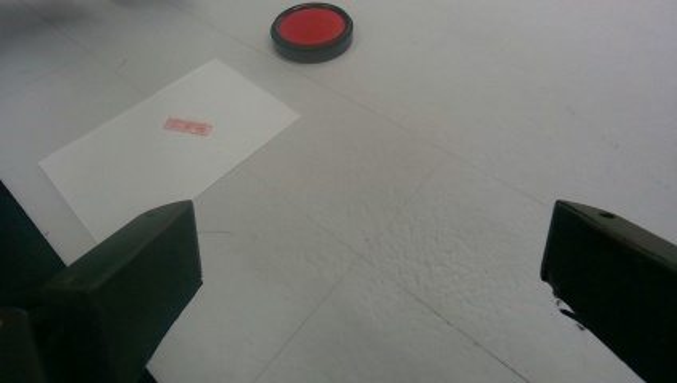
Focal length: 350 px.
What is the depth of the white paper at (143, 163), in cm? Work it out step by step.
Real span ≈ 14.8 cm
Edges: (70, 207), (264, 92)
Apparent span = √((264 − 70)² + (207 − 92)²) = 226 px
Depth = focal length × real span ÷ apparent span = 350 × 14.8 ÷ 226 = 22.9 cm
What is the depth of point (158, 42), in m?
0.306
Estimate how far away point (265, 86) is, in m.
0.267
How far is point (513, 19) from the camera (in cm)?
30.1
